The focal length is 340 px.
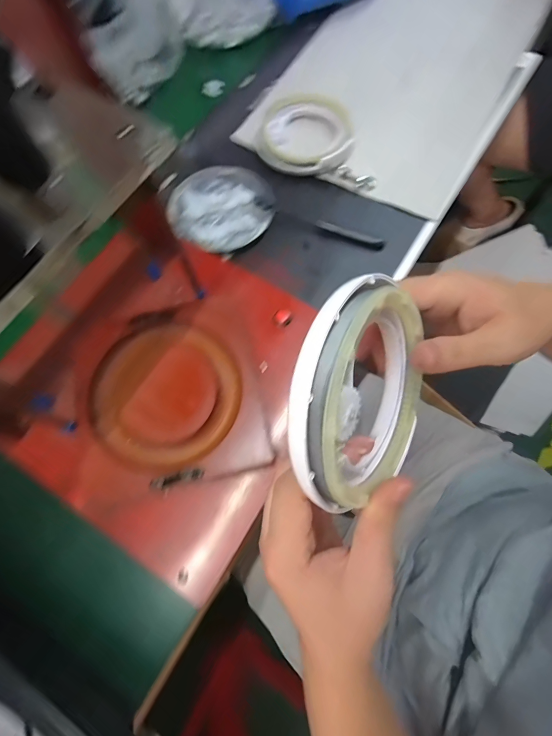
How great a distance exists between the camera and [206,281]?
355 millimetres

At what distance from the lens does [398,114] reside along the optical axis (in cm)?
71.6

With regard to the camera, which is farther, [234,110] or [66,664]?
[234,110]

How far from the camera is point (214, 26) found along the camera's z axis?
56.0 centimetres

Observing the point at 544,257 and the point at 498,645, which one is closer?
the point at 498,645

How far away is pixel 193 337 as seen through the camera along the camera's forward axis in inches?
12.47

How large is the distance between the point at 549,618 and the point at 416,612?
0.128 m

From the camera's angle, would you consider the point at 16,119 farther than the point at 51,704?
No

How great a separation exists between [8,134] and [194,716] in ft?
3.022

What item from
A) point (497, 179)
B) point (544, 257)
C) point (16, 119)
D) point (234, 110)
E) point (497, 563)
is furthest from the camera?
point (497, 179)

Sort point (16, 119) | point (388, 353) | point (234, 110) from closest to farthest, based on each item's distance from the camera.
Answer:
point (16, 119)
point (388, 353)
point (234, 110)

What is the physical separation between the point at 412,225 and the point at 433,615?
1.440 feet

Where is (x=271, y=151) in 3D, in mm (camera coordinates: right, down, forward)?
(-6, -296, 470)

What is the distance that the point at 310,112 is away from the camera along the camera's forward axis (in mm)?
484

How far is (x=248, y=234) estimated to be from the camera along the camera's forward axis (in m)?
0.440

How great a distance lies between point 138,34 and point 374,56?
453mm

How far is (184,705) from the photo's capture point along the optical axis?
661 mm

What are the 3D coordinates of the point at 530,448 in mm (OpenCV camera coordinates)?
(797, 251, 1073)

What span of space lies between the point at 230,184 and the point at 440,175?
53.7cm

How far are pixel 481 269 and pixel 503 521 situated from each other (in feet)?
2.446

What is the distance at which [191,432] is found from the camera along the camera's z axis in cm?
29.0

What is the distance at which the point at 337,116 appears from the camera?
0.484m

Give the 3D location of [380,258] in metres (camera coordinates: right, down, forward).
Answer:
(0.134, -0.140, 0.439)
